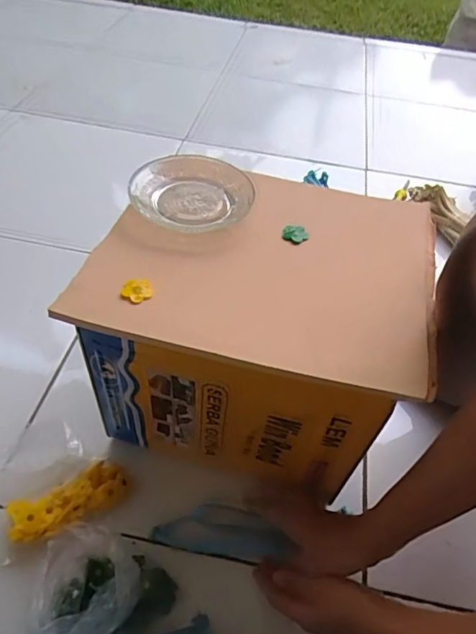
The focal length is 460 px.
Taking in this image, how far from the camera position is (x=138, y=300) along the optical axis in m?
0.356

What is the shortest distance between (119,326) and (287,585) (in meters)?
0.272

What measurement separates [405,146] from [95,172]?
818mm

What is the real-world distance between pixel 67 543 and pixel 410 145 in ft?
4.056

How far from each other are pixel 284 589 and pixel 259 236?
1.033 feet

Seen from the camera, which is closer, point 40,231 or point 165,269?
point 165,269

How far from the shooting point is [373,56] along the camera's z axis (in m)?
1.360

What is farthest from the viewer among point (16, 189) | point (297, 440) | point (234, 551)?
point (16, 189)

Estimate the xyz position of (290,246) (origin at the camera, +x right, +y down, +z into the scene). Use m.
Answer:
(0.047, -0.063, 0.414)

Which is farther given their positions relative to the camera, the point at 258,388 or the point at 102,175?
the point at 102,175

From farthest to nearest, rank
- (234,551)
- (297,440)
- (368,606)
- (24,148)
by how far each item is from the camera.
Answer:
(24,148)
(234,551)
(297,440)
(368,606)

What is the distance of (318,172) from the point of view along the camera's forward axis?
818 mm

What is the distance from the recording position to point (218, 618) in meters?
0.527

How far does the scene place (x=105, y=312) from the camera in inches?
13.50

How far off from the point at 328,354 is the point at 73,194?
1.066m

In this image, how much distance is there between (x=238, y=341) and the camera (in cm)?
33.8

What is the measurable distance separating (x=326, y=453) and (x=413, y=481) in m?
0.088

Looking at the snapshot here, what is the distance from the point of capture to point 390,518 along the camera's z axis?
354 mm

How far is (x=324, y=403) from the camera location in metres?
0.354

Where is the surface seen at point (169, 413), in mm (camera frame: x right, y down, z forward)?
(-66, 92, 442)

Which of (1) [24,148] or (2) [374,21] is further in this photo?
(2) [374,21]

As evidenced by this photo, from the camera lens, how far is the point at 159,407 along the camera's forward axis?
0.438m

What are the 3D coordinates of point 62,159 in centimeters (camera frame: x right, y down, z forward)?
(-41.4, -37.2, 109.4)
